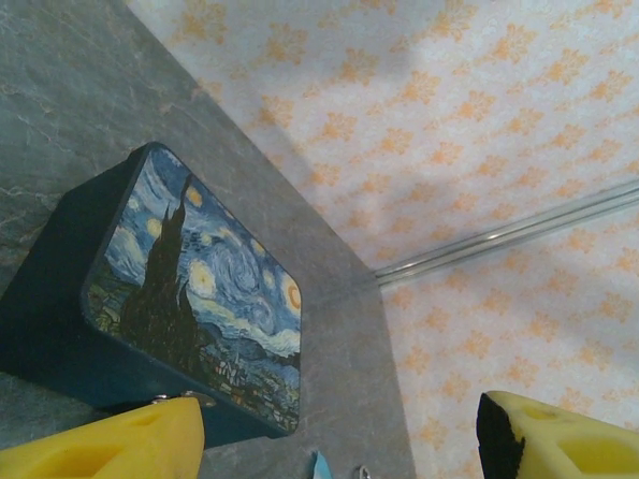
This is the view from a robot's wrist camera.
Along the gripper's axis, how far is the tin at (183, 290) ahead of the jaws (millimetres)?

126 millimetres

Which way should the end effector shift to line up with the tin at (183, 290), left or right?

Left

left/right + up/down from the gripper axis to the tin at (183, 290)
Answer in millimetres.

Left: 86 millimetres; down: 42 millimetres

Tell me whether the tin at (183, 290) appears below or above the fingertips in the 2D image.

Above

